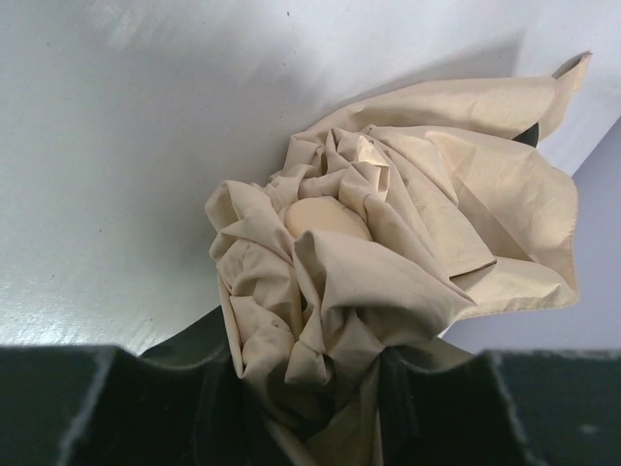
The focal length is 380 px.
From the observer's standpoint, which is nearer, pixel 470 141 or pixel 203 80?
pixel 203 80

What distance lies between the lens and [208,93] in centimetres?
9.6

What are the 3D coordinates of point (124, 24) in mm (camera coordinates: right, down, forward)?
(-38, -43, 75)

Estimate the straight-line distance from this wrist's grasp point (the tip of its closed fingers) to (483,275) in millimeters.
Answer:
94

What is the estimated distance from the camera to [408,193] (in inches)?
6.38

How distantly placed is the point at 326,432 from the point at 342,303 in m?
0.03

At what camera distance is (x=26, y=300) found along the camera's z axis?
94 mm

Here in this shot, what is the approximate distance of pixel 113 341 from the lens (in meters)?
0.12

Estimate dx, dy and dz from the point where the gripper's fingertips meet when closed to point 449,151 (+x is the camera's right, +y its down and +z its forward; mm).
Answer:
(75, -62, 44)

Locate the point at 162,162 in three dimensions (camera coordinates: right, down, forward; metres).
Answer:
(-0.039, -0.019, 0.098)

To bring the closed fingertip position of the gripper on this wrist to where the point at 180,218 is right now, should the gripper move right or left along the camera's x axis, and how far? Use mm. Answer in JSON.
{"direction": "left", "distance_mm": 37}

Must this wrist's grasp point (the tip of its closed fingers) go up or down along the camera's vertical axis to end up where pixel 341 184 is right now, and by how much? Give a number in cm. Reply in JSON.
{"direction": "up", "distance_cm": 3.4}

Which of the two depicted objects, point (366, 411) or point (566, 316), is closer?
point (366, 411)

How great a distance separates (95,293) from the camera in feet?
0.35

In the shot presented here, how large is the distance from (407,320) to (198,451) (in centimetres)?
5.3

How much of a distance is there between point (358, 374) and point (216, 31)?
8.8cm

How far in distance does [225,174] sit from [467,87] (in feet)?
0.45

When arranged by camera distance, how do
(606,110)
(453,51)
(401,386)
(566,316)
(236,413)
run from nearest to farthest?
(401,386) < (236,413) < (453,51) < (606,110) < (566,316)

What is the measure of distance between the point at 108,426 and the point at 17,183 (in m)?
0.07

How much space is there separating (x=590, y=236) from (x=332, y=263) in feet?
2.76

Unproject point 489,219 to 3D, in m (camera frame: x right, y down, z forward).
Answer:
(0.103, -0.009, 0.212)

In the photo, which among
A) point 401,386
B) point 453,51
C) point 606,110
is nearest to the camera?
point 401,386

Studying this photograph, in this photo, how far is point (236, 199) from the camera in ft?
0.35

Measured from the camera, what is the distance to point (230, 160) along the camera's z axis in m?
0.11

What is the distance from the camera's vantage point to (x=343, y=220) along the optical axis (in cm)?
11.3

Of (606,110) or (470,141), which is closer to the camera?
(470,141)

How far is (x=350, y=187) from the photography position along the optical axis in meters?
0.12
